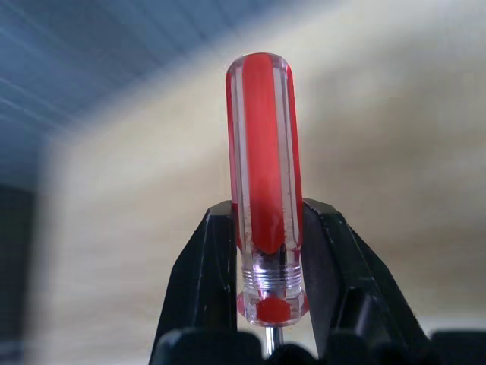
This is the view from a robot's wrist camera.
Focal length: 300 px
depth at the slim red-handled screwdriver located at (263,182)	0.091 m
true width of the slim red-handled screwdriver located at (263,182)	0.022 m
